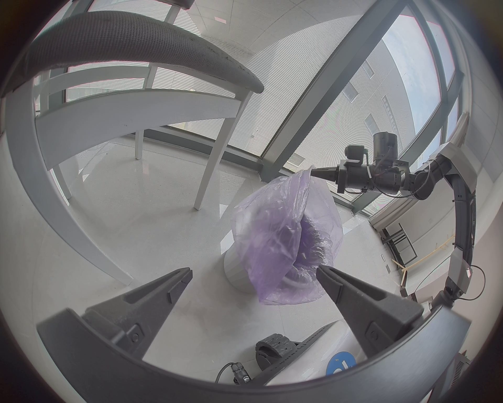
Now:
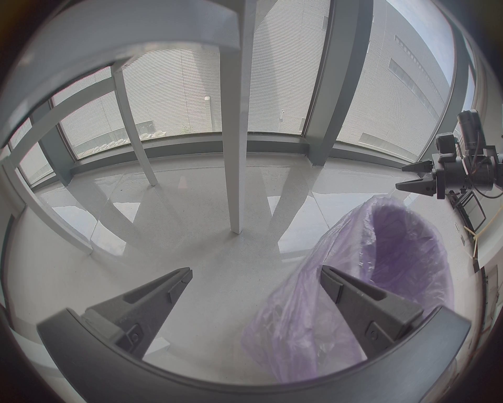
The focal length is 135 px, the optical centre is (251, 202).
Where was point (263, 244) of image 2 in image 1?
[213, 220]
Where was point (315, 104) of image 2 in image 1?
[276, 138]
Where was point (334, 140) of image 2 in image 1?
[281, 166]
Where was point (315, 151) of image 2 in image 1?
[265, 171]
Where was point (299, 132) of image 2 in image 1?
[259, 153]
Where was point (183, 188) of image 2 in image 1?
[162, 169]
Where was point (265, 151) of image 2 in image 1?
[229, 161]
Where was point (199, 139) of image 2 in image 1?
[183, 135]
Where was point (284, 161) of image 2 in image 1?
[241, 172]
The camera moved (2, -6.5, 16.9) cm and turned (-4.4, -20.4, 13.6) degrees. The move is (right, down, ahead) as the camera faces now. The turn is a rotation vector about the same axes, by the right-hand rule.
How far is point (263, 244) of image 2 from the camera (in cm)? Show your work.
Match in image 1: (213, 220)
Lens distortion: small
With the camera's turn undone = (213, 220) rotated by (4.4, 20.4, -13.6) degrees = (266, 212)
Shift in y = 212 - 244 = -32 px
Pixels from centre = 212 - 202 = 10 px
Depth = (focal length × move down - pixels from centre × move ahead) / shift = (135 × (-6.5) - 10 × 16.9) / (-32) = (-877.5 - 169) / (-32) = -1046.5 / (-32) = 32.7 cm
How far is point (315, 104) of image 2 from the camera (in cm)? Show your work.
Match in image 1: (276, 138)
Lens distortion: too large to triangulate
Depth ≈ 45.8 cm
